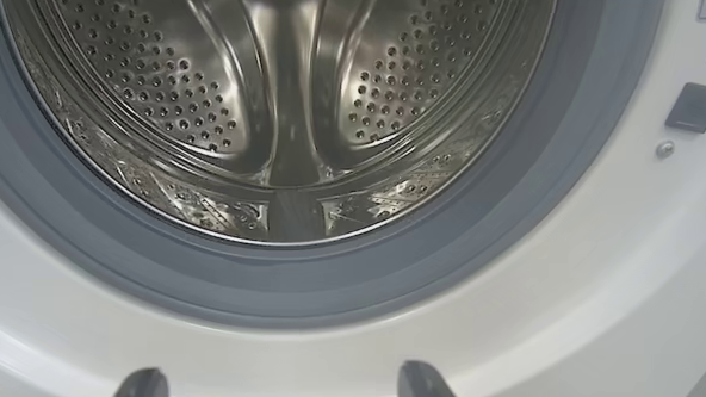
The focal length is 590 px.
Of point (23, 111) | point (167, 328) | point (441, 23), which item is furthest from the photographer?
point (441, 23)

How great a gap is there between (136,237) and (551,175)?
221 mm

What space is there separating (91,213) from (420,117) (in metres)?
0.39

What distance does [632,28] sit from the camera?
0.902 ft

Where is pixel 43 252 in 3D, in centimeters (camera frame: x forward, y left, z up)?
(29.4, 16.3, -2.8)

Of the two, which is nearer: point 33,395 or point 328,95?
point 33,395

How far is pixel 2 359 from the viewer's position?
12.12 inches

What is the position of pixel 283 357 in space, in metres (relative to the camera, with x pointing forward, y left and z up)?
(0.351, 0.043, -0.099)

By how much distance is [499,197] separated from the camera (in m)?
0.32

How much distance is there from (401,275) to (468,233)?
1.69 inches

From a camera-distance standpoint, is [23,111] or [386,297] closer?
[23,111]

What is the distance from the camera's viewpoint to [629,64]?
0.28 meters

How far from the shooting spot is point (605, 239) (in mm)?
331

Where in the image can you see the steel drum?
(276, 75)

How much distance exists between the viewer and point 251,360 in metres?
0.35

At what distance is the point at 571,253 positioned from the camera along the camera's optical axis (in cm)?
33.3

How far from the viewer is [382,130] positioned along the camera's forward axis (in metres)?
0.63

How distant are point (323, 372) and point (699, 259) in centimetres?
22.0
